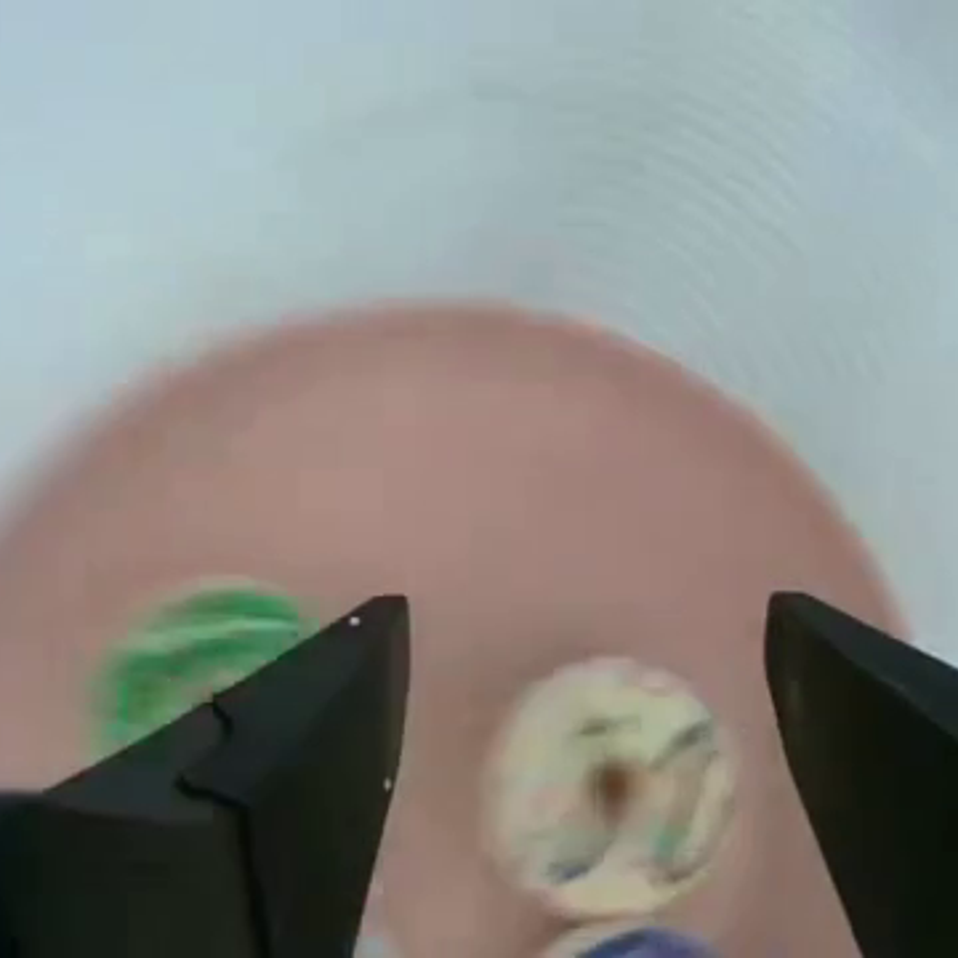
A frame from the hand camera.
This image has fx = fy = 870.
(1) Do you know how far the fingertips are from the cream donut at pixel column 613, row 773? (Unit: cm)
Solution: 7.4 cm
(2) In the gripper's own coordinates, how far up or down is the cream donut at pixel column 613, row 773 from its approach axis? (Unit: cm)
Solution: down by 5.6 cm
